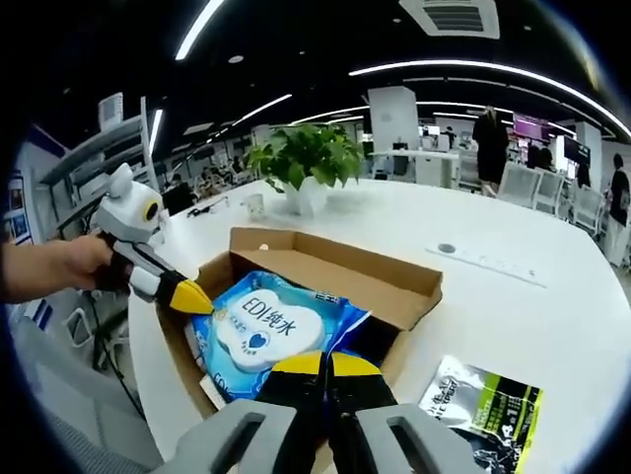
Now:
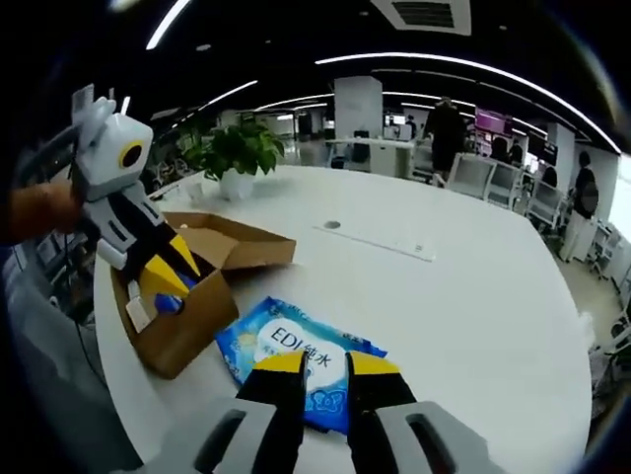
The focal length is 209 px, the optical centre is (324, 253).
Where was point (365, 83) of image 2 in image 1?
[398, 93]
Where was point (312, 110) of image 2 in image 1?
[345, 123]
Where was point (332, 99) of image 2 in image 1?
[368, 111]
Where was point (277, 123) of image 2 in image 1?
hidden
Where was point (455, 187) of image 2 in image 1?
[505, 198]
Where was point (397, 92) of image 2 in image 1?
[431, 101]
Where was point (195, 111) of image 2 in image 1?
[229, 126]
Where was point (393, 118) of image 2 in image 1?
[428, 128]
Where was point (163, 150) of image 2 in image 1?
[199, 164]
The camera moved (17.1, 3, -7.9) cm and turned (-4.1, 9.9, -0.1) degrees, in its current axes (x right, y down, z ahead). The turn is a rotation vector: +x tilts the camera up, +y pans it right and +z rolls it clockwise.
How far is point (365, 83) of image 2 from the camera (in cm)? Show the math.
In image 1: (398, 93)
Lens distortion: too large to triangulate
Depth ≈ 392.8 cm
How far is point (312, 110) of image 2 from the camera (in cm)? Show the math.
In image 1: (345, 123)
Lens distortion: too large to triangulate
Depth ≈ 503.5 cm
